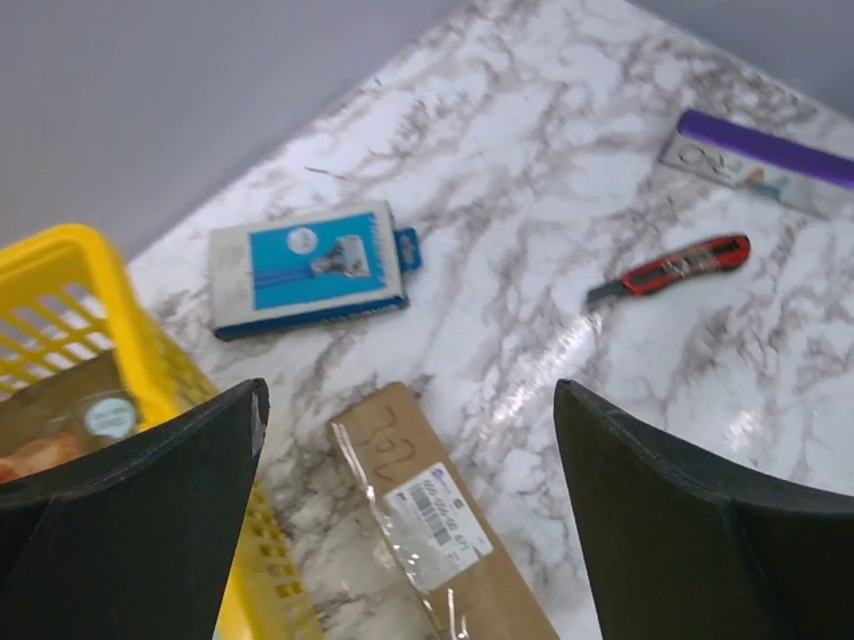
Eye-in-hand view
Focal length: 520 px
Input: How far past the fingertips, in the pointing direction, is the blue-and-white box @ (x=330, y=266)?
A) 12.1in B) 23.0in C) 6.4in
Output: A)
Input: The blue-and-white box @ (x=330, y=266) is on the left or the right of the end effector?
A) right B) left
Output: B)
